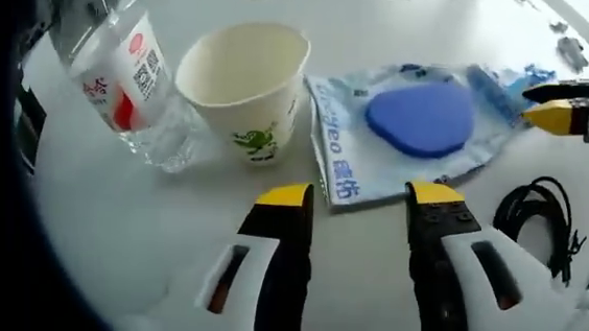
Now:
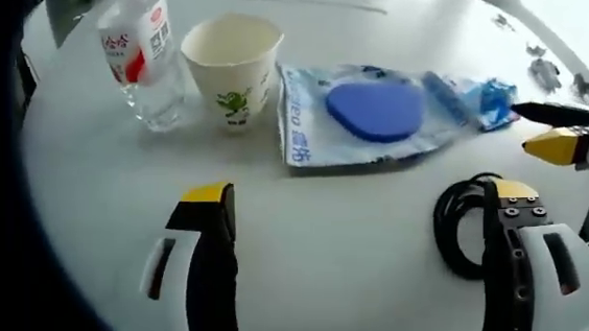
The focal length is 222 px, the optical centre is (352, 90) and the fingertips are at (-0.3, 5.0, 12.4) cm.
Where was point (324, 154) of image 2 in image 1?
[374, 183]
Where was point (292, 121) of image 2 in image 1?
[332, 149]
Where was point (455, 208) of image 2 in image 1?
[515, 215]
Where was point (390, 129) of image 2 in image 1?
[442, 142]
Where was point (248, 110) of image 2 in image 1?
[274, 144]
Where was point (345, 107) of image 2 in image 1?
[389, 120]
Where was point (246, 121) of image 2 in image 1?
[274, 155]
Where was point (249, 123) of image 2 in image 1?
[277, 156]
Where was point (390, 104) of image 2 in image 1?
[437, 110]
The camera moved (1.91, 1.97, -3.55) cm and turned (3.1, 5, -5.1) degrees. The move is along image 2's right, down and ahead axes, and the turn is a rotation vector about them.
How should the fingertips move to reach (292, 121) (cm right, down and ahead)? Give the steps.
Match in image 1: (332, 149)
Lens distortion: small
Corrected for the turn = (332, 149) rotated by (-3.1, -5, 5.1) degrees = (306, 160)
Disparity in y = 160 - 121 = 39 px
Pixels from centre = 160 - 90 = 70 px
Depth = (focal length × move down - pixels from centre × move ahead) / disparity = (222 × 1.97 - 70 × (-3.55)) / 39 = (437.34 - (-248.5)) / 39 = 685.84 / 39 = 17.6 cm
Right of the camera = (x - centre x) × depth / focal length = (292 - 352) × 17.6 / 222 = -4.8 cm
Down from the camera = (y - centre y) × depth / focal length = (121 - 90) × 17.6 / 222 = 2.5 cm
From the fingertips = (right, down, depth) - fingertips = (-4.8, 2.5, 17.6) - (-0.3, 5.0, 12.4) = (-4.5, -2.5, 5.2) cm
Between the fingers? no
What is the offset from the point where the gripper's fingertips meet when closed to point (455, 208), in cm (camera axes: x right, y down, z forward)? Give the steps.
Match in image 1: (515, 215)
Lens distortion: too large to triangulate
Depth ≈ 16.7 cm
Right of the camera ≈ 9.5 cm
Down from the camera ≈ 10.8 cm
From the fingertips = (right, down, depth) - fingertips = (9.5, 10.8, 16.7) - (-0.3, 5.0, 12.4) = (9.8, 5.8, 4.3) cm
Between the fingers? no
